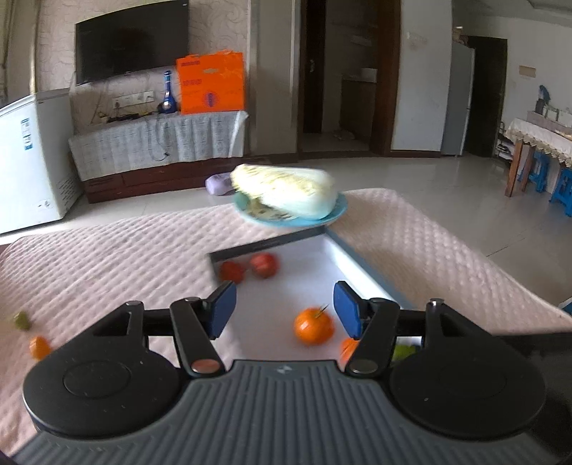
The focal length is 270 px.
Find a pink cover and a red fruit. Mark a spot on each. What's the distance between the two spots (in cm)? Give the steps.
Pink cover: pixel (66, 278), depth ≈ 30.7 cm
Red fruit: pixel (265, 264), depth ≈ 32.5 cm
Difference across the image ≈ 32.1 cm
Depth difference = 32.5 − 30.7 = 1.8 cm
Total distance = √(difference across the image² + depth difference²) = √(32.1² + 1.8²) = 32.2 cm
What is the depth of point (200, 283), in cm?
33.1
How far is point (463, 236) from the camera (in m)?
1.403
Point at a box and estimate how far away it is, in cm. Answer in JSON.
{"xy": [211, 81], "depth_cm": 140.0}
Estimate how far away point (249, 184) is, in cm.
47.7
